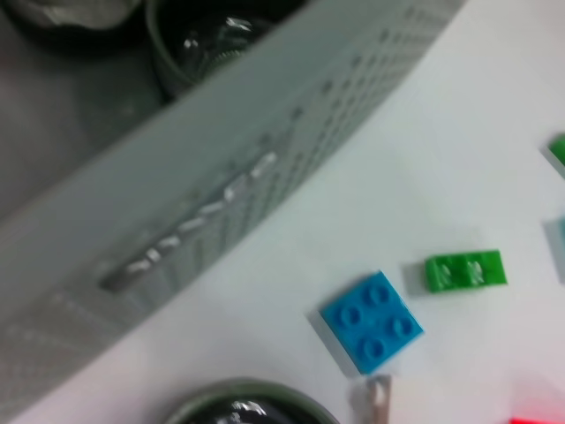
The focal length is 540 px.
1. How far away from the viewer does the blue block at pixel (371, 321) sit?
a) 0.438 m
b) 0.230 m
b
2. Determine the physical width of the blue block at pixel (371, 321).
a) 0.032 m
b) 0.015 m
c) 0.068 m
a
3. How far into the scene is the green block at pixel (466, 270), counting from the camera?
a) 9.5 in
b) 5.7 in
a
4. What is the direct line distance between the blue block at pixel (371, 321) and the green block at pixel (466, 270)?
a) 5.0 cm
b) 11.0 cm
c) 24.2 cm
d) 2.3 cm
a
